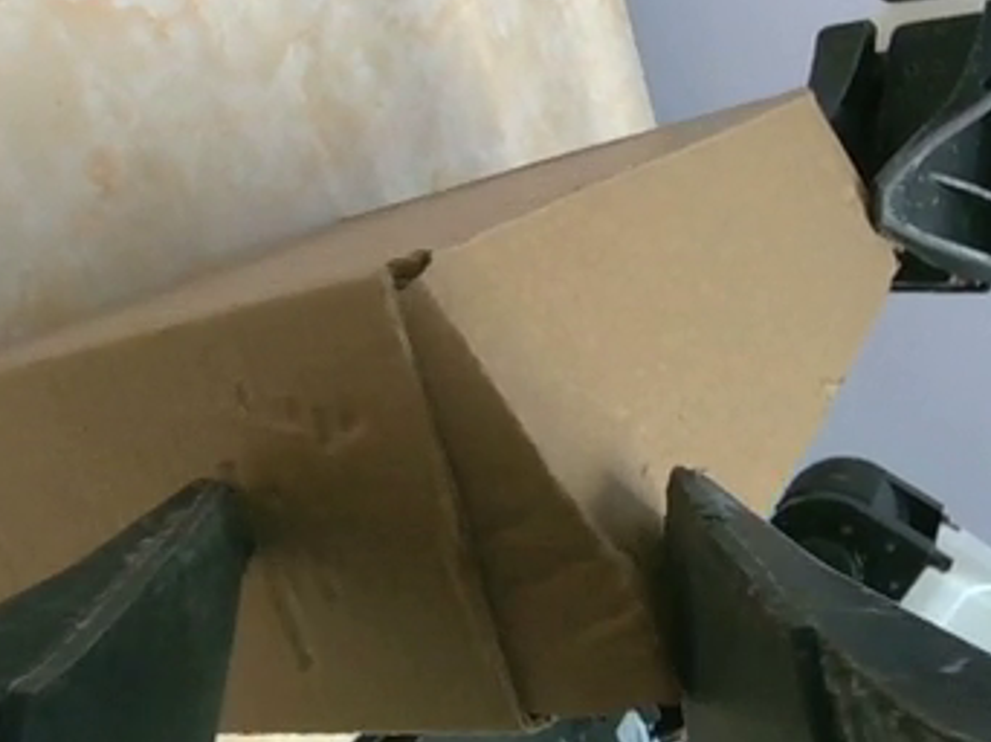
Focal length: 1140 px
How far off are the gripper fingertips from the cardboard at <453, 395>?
0.025 m

